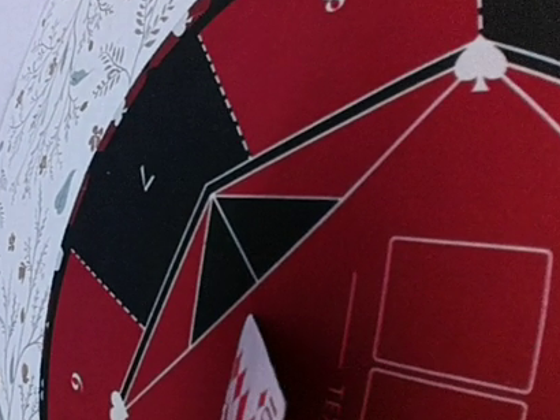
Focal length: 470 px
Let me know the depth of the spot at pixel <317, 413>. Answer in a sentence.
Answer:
The camera is 13.1 cm from the spot at pixel <317, 413>.
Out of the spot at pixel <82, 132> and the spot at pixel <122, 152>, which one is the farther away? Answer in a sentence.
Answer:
The spot at pixel <82, 132> is farther.
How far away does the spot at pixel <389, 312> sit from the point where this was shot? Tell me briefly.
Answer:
Somewhere near 12.5 cm.
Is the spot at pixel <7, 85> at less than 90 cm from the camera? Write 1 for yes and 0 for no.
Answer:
1
